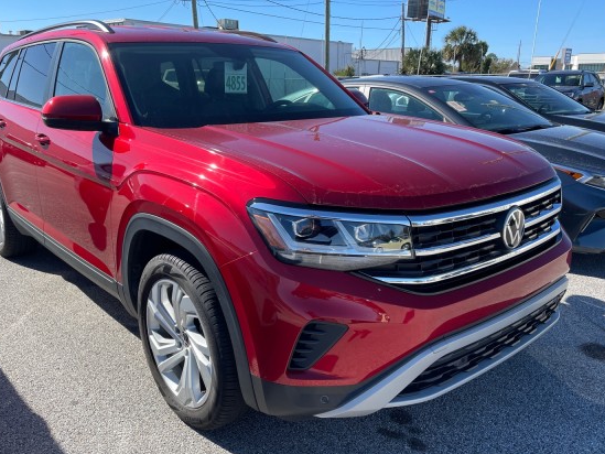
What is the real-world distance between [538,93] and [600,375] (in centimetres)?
475

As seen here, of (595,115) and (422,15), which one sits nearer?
(595,115)

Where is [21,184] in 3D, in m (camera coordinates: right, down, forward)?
(-2.03, -0.31, 3.93)

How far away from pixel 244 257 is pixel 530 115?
4.67 m

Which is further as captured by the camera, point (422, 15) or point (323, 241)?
point (422, 15)

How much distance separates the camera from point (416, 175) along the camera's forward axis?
2182 mm

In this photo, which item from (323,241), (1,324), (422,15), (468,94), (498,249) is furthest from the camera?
(422,15)

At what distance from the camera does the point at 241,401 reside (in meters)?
2.27

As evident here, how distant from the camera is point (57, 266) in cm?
469

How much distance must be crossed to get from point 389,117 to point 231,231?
6.00 feet

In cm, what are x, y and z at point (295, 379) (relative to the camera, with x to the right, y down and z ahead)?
(-2, 55, 200)

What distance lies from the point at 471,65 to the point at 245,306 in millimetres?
57372

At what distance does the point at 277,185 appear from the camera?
78.8 inches

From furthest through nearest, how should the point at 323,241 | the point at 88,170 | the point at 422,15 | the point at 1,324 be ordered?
the point at 422,15
the point at 1,324
the point at 88,170
the point at 323,241

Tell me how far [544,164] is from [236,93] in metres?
1.74

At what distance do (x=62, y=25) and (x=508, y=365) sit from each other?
3694mm

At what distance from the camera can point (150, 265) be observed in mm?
2511

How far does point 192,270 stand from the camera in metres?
2.26

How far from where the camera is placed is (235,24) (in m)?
6.60

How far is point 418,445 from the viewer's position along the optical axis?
2.51m

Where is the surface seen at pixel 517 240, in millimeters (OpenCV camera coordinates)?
(916, 59, 2387)

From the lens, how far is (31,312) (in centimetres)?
376

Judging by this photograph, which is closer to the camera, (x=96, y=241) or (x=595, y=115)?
(x=96, y=241)
